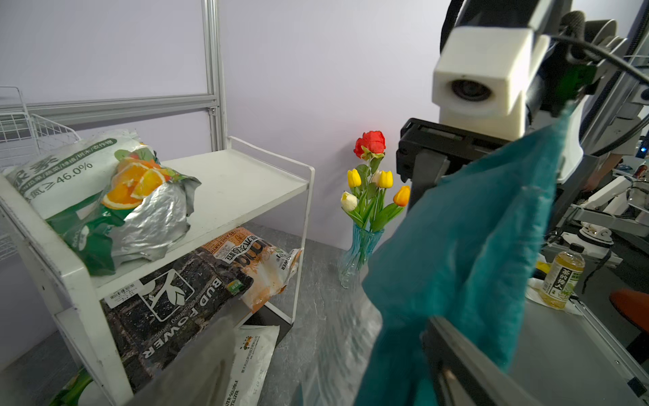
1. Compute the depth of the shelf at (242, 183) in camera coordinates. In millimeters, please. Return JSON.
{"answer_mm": 342}
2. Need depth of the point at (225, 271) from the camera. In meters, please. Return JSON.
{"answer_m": 0.349}
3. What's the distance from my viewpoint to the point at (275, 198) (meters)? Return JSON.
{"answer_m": 0.320}
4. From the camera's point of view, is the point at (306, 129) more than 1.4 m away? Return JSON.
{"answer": false}
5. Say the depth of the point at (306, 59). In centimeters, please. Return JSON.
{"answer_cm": 63.6}
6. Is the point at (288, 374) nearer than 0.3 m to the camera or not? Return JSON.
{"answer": false}
